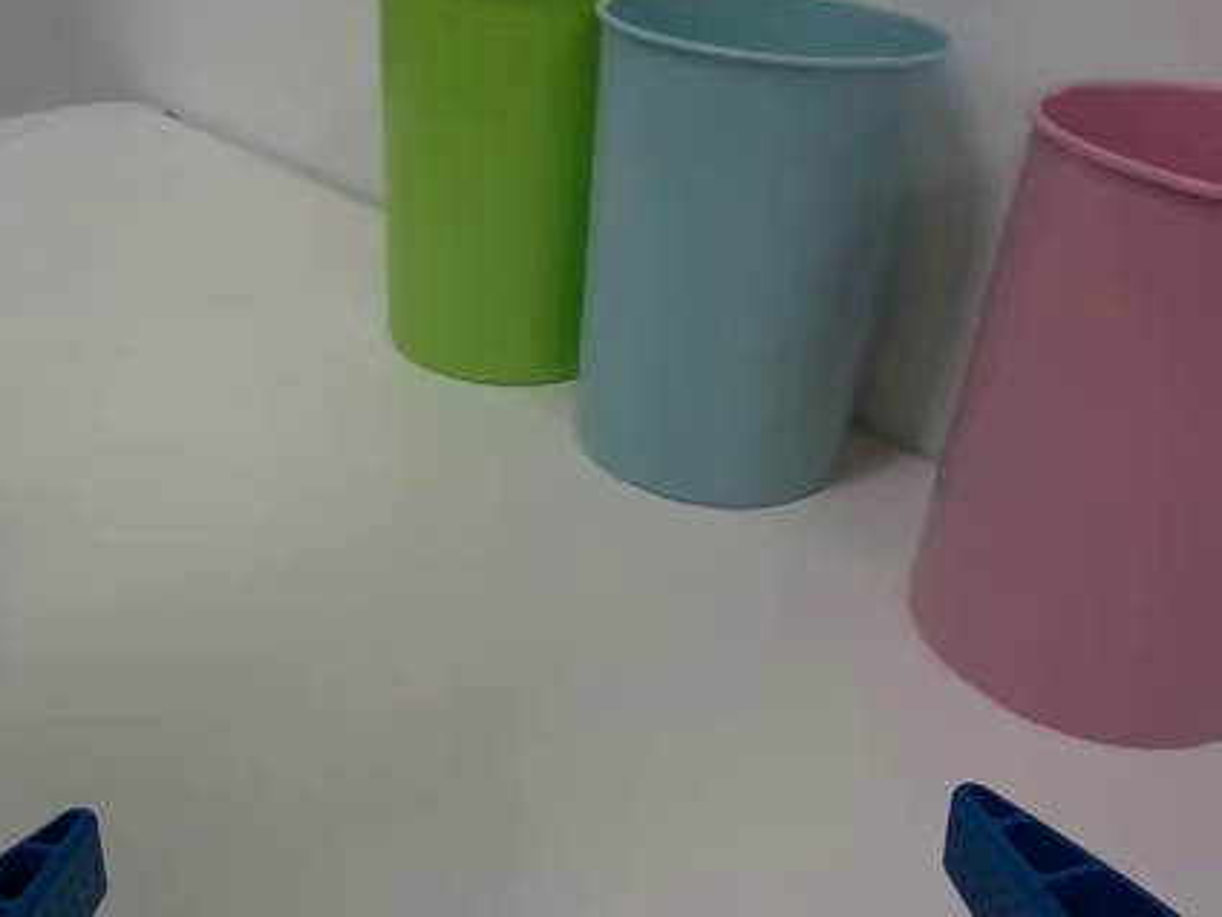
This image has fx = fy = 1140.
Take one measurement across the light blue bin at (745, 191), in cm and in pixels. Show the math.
True size ≈ 14.3 cm
Edge pixels: (589, 239), (886, 256)
Apparent size = √((886 - 589)² + (256 - 239)²) = 297 px
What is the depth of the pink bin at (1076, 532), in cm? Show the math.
True size ≈ 25.6 cm
Edge pixels: (1066, 90), (1066, 731)
Apparent size = 731 - 90 = 641 px
Distance = focal length · true size / apparent size = 1140 · 25.6 / 641 = 45.5 cm
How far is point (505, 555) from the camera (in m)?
0.541
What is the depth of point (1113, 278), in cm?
38.0
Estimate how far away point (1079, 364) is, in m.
0.401
